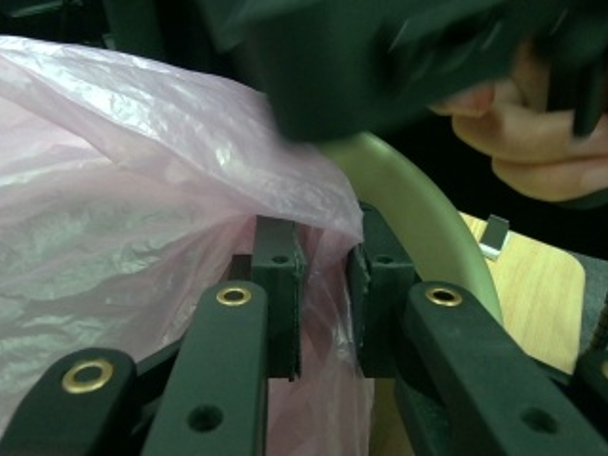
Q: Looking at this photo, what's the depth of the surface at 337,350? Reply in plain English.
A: Depth: 9.1cm.
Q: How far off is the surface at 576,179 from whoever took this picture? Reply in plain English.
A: Somewhere near 14.0cm.
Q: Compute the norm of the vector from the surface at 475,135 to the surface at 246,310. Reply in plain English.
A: Roughly 11.7cm.
